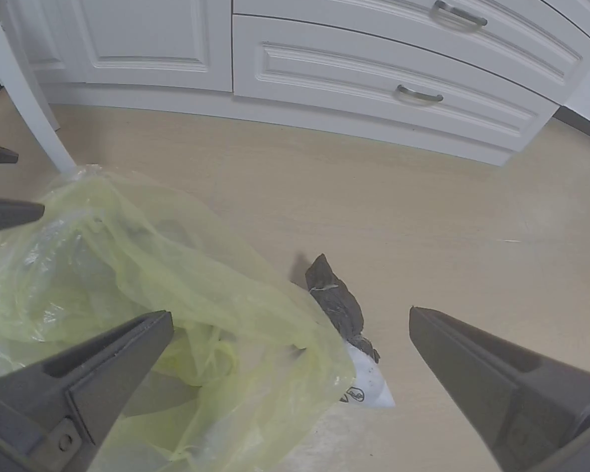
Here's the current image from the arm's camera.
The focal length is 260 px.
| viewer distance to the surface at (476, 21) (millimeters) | 300 |
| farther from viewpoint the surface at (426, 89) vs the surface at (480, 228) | surface at (480, 228) |
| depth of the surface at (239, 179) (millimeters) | 504 |
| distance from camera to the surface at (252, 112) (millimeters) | 555 |
